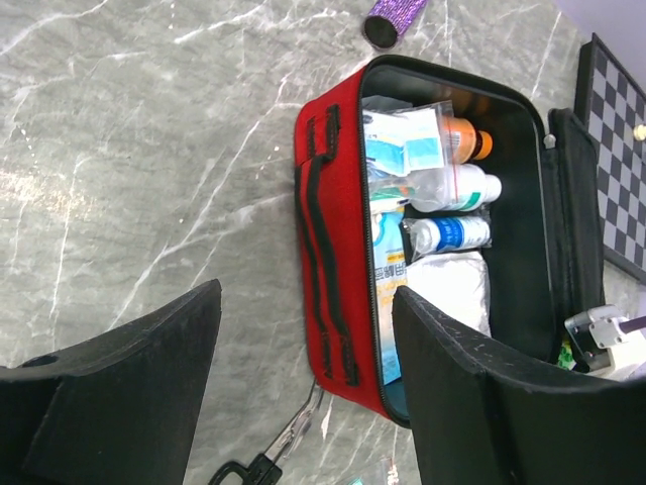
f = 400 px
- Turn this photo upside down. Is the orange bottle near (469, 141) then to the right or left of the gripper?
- left
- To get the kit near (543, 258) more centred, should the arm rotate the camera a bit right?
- yes
